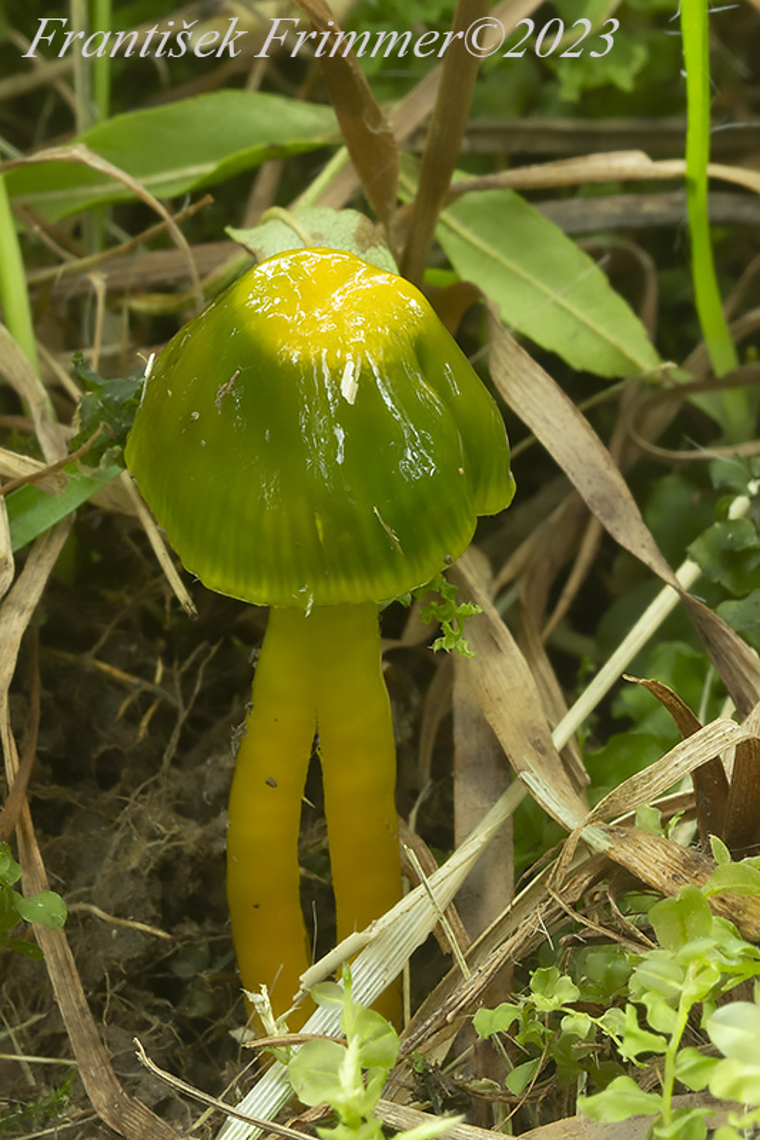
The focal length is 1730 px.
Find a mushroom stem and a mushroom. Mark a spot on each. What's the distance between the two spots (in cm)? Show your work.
Mushroom stem: at (275, 783), depth ~ 11.4 cm
Mushroom: at (314, 533), depth ~ 10.0 cm
Offset across the image ~ 1.6 cm
Depth offset = 11.4 - 10.0 = 1.4 cm
Straight-line distance = sqrt(offset across the image**2 + depth offset**2) = sqrt(1.6**2 + 1.4**2) = 2.1 cm
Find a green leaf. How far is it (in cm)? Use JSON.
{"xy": [543, 284], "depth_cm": 14.8}
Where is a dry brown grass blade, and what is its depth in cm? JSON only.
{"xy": [476, 804], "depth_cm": 12.4}
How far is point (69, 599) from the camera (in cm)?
13.8
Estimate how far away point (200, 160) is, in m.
0.150
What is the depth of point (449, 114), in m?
0.130
